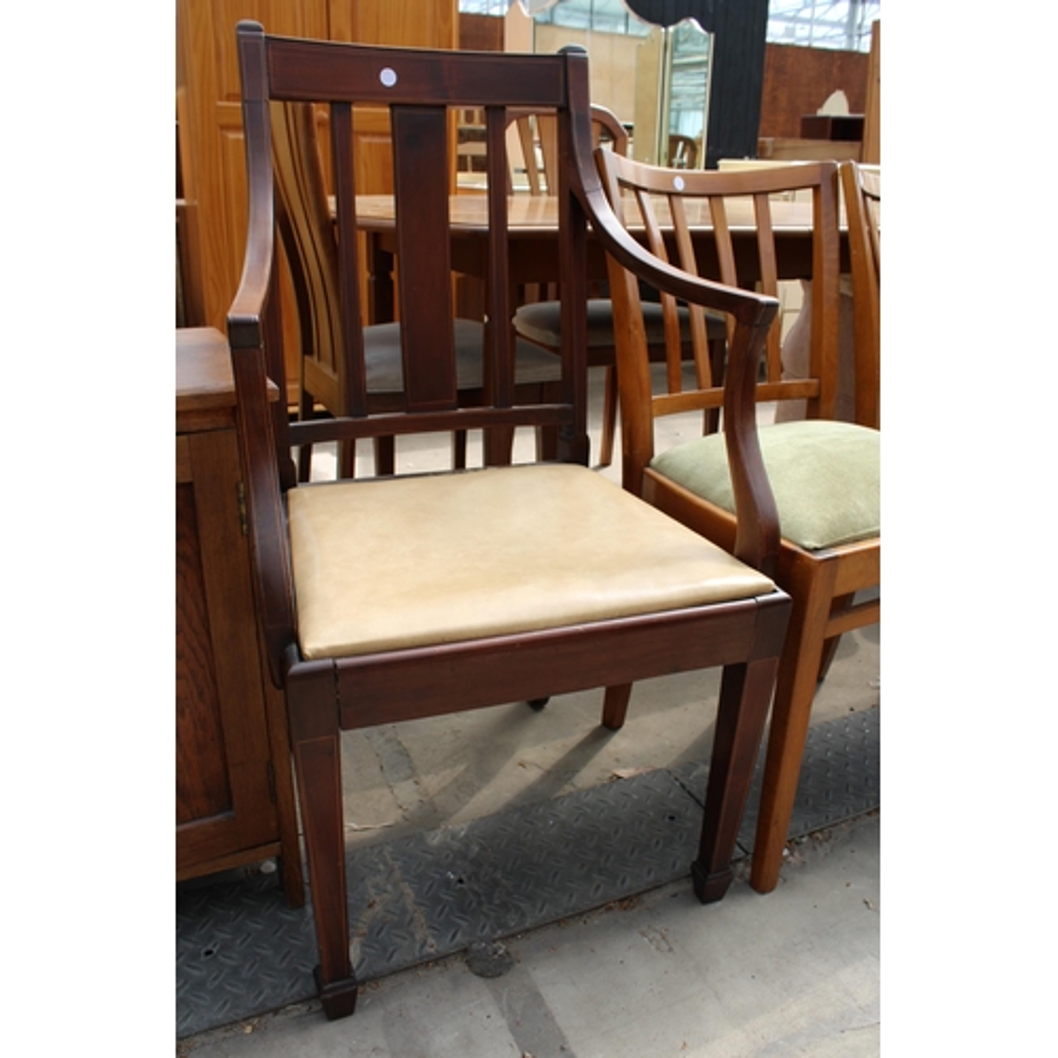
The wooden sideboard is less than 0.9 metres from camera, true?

no

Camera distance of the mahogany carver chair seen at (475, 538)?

1.72 metres

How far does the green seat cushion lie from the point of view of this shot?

1.87 metres

